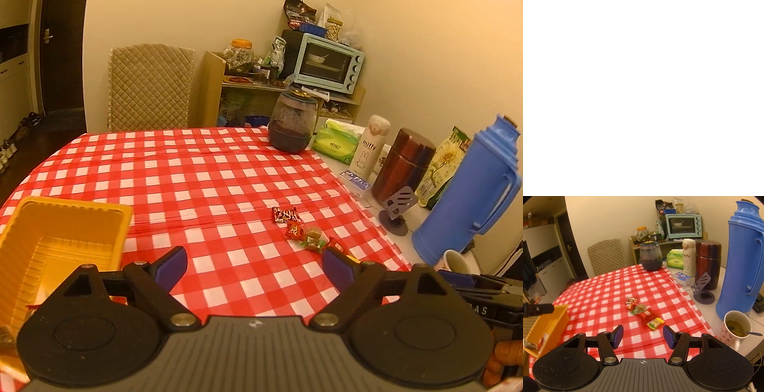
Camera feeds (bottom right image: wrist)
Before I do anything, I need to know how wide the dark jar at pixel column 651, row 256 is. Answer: 0.123m
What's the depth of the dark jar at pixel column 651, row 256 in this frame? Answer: 0.585m
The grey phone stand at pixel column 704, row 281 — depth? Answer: 0.353m
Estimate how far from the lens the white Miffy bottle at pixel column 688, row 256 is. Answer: 0.464m
